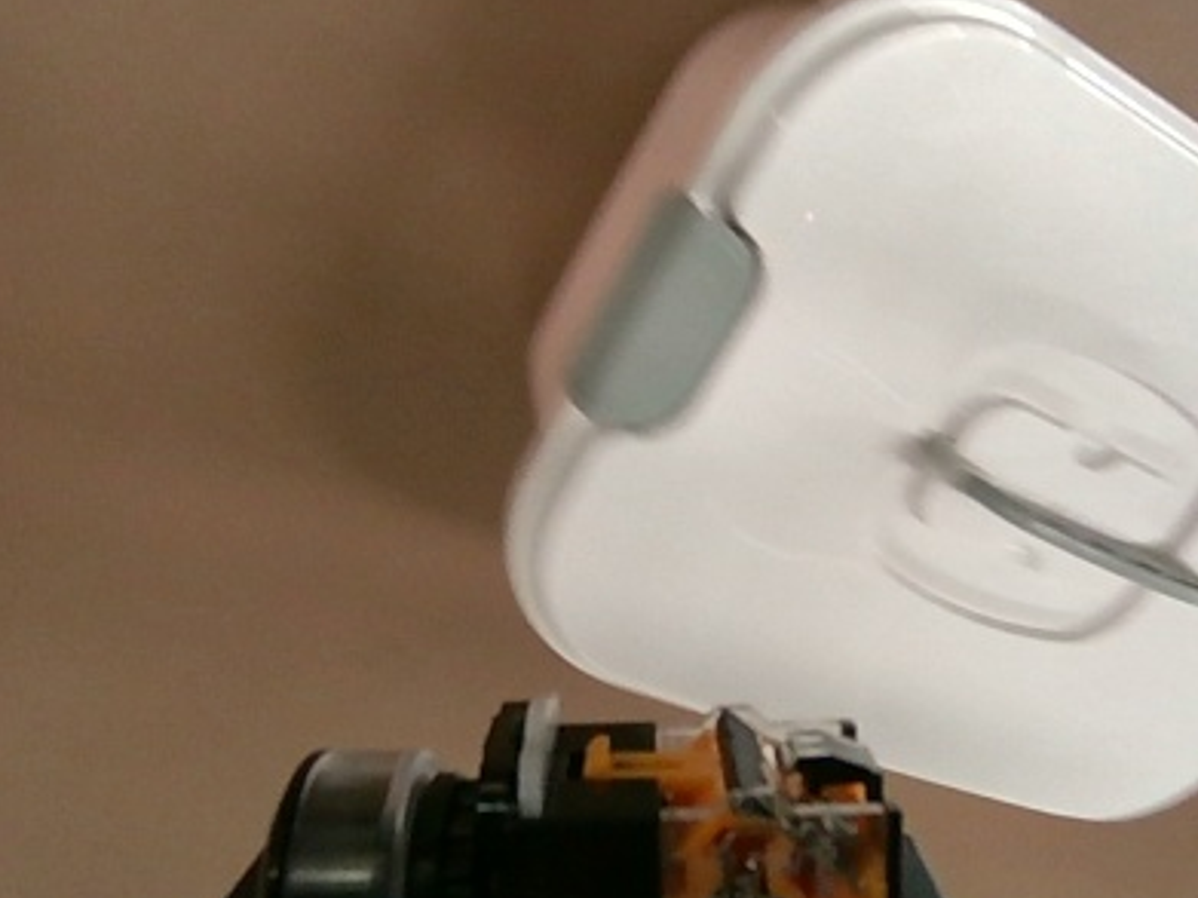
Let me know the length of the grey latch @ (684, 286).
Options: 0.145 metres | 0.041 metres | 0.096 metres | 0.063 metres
0.063 metres
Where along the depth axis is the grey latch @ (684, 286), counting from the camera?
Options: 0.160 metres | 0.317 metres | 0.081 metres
0.317 metres
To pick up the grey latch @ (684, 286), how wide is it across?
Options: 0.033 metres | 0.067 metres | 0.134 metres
0.033 metres
